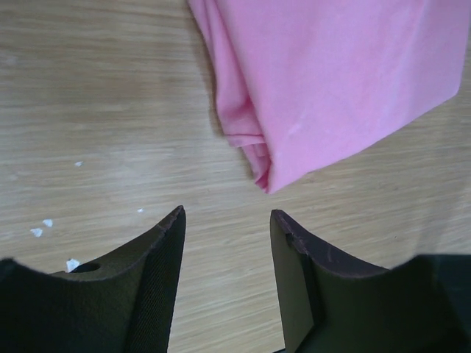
(1) Left of the end effector or right of it, where's the pink cloth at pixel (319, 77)?
[1] right
[2] left
Solution: [1]
(2) How far from the tips of my gripper is the small white scrap at pixel (37, 232)?
[1] 10.5 inches
[2] 6.2 inches
[3] 18.0 inches
Solution: [2]
(3) What is the depth gap between the gripper fingertips and the pink cloth, along the approach direction only?
[1] 16.1 inches
[2] 8.5 inches
[3] 4.5 inches
Solution: [3]
